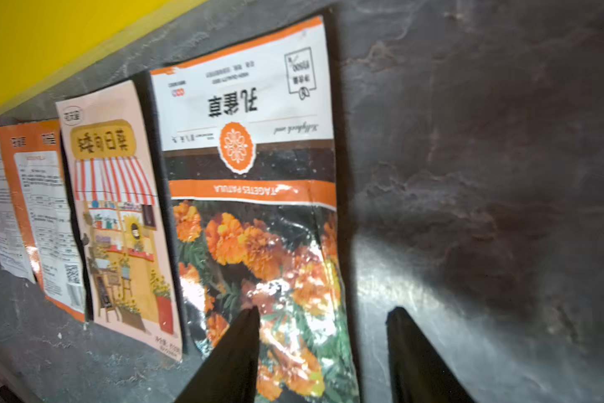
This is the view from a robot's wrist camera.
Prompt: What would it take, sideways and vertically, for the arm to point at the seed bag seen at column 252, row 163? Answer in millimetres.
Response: left: 33 mm / up: 28 mm

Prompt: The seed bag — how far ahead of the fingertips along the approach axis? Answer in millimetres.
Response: ~60 mm

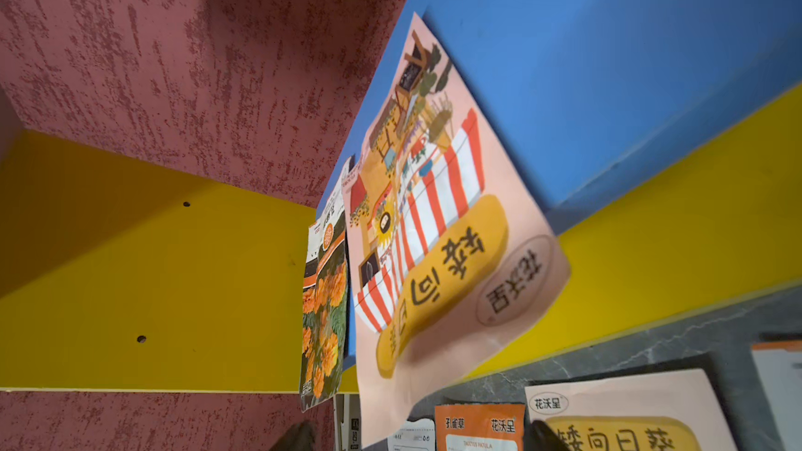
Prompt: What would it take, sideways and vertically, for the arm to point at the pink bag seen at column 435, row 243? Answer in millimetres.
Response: right: 7 mm / up: 45 mm

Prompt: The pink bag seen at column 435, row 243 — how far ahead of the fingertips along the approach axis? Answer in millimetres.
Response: ~38 mm

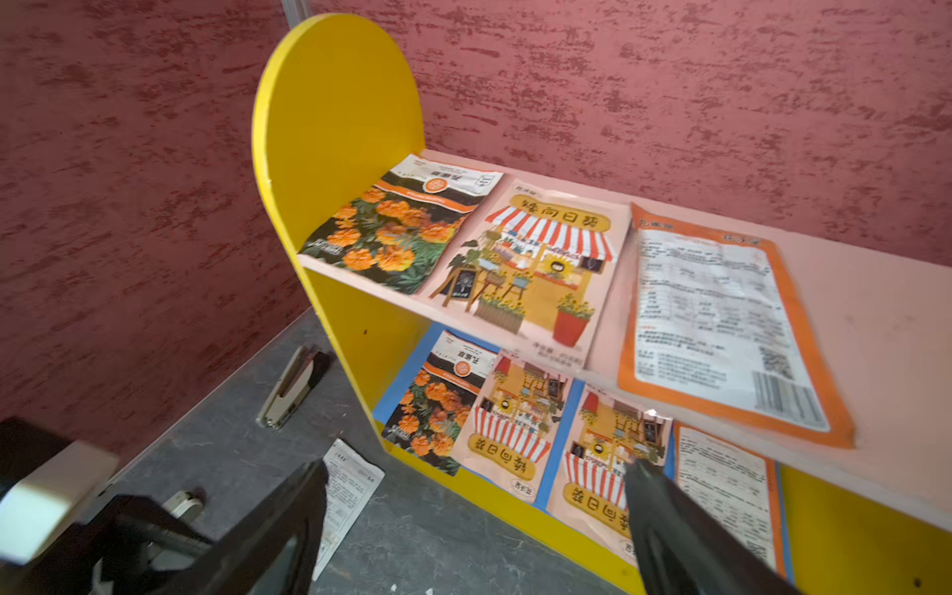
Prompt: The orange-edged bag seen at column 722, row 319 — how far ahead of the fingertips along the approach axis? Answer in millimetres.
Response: ~122 mm

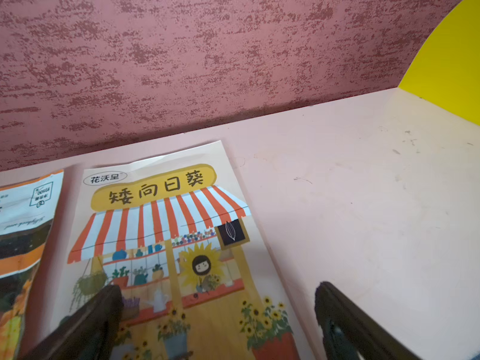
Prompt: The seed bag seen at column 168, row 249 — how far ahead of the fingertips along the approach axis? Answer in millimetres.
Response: ~26 mm

